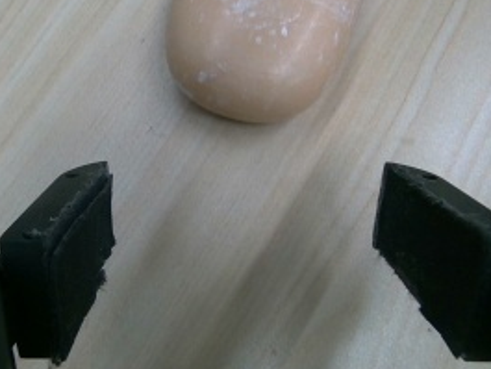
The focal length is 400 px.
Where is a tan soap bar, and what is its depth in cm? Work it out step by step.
Pixel: (265, 19)
Edge pixels: (167, 32), (351, 32)
Apparent size = 351 - 167 = 184 px
Actual size ≈ 5.6 cm
Distance = focal length · actual size / apparent size = 400 · 5.6 / 184 = 12.2 cm
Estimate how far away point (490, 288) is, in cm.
6.6
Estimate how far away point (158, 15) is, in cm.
14.7
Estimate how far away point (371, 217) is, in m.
0.129
